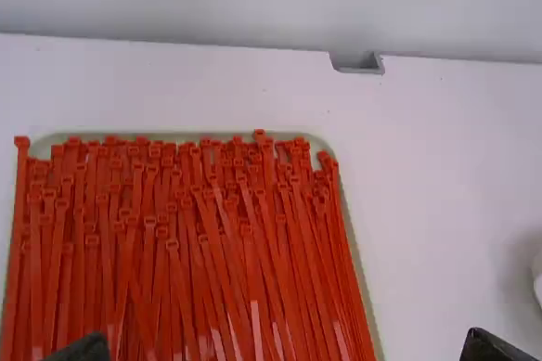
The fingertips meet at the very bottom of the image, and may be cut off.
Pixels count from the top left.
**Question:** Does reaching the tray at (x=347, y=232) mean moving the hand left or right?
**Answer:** right

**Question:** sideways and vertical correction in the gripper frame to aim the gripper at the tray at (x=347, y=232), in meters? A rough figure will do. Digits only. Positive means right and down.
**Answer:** 0.05, 0.08

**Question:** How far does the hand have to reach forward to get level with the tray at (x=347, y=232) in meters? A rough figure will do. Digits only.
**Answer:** 0.22

